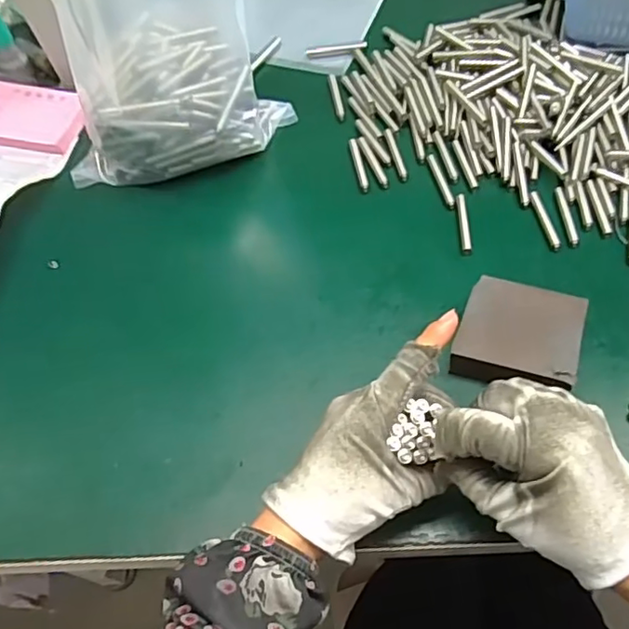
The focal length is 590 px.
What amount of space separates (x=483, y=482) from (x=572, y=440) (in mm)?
51

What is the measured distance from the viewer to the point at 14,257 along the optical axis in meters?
0.48

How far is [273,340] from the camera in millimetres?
425

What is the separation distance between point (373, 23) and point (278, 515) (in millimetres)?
518

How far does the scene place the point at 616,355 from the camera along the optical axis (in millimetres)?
377

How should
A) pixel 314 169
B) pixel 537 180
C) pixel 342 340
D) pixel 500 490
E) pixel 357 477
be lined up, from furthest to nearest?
pixel 314 169
pixel 537 180
pixel 342 340
pixel 357 477
pixel 500 490

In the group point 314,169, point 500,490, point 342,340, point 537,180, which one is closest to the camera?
point 500,490

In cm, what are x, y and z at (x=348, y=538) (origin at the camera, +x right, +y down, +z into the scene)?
(1.9, 11.9, 29.8)

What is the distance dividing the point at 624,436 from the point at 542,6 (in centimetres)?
48.0

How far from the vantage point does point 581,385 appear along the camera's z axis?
37.2cm

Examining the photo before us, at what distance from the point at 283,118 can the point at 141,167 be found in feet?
0.43

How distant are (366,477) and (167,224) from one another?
31.1 centimetres

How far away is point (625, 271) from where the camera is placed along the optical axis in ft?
1.38

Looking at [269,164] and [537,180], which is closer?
[537,180]

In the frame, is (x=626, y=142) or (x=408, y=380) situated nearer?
(x=408, y=380)

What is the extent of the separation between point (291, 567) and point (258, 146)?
0.36 m

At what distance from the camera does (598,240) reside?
0.44 meters

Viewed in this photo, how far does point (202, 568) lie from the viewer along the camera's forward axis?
0.29m

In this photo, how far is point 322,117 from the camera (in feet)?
1.85

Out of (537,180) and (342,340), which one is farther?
(537,180)

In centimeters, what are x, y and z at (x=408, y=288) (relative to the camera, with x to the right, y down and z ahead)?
(7.1, -1.7, 43.2)

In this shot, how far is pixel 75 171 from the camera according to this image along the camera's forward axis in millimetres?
560

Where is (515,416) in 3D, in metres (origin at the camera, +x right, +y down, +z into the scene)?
(0.095, 0.048, 0.262)
